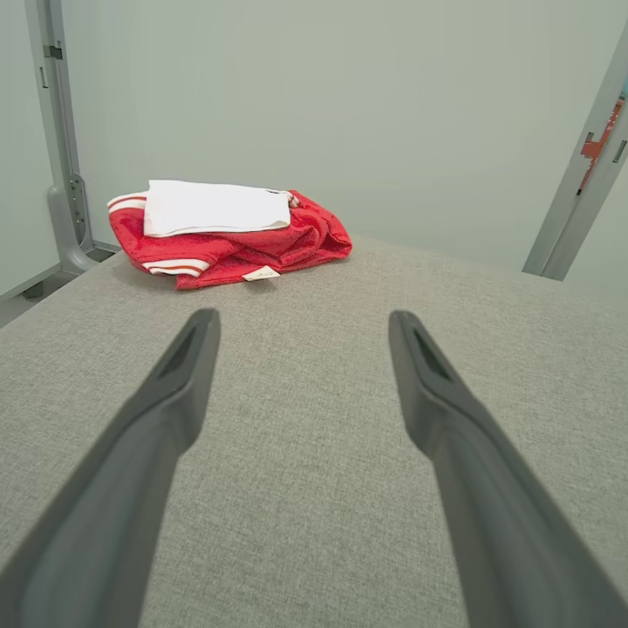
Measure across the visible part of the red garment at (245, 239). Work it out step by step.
Real span: about 22.3 cm
Edges: (118, 242), (349, 237)
Span in the image = sqrt((349 - 118)^2 + (242 - 237)^2) = 231 px
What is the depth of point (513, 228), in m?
0.755
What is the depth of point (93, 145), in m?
0.922
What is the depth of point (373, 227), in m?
0.827
